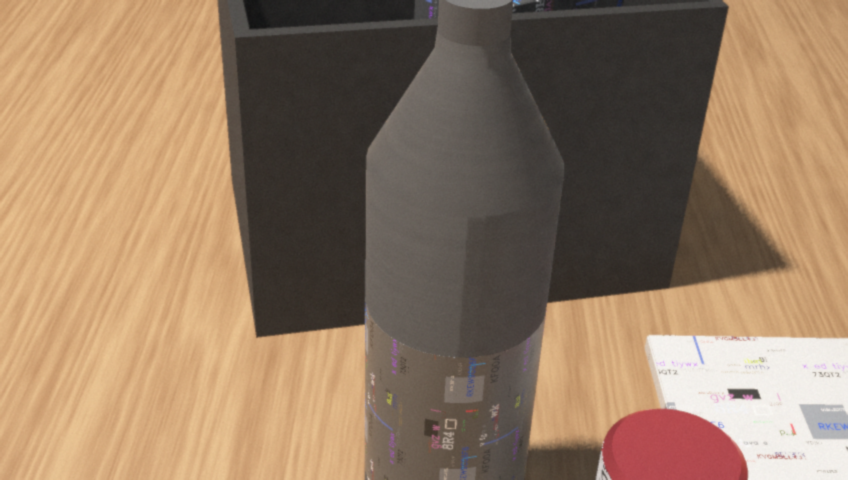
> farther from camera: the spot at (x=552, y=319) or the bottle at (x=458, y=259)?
The spot at (x=552, y=319).
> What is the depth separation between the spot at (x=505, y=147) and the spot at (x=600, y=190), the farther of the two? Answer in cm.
27.9 centimeters.
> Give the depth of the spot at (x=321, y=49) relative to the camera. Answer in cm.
62.0 centimeters.
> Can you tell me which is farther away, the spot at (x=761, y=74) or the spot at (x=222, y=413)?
The spot at (x=761, y=74).
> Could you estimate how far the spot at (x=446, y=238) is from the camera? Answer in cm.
45.4 centimeters.
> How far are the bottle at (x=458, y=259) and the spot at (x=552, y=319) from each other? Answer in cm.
31.3 centimeters.
